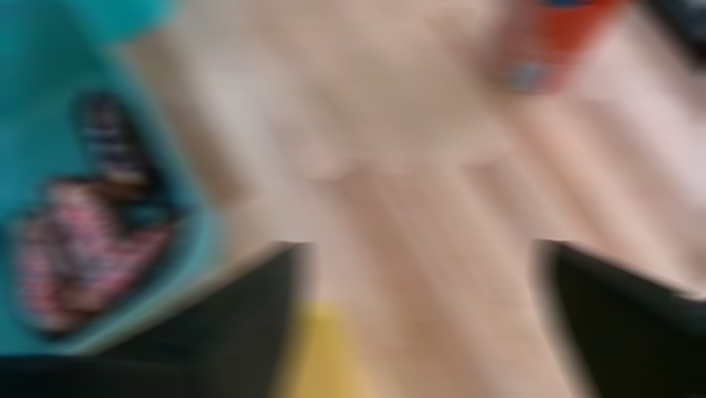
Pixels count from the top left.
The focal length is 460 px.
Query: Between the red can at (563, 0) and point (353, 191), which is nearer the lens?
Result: The red can at (563, 0)
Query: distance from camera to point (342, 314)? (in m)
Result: 0.301m
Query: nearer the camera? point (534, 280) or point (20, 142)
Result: Point (534, 280)
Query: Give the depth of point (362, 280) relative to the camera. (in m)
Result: 0.304m
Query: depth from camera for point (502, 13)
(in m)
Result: 0.265m
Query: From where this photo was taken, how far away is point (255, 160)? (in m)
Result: 0.329m
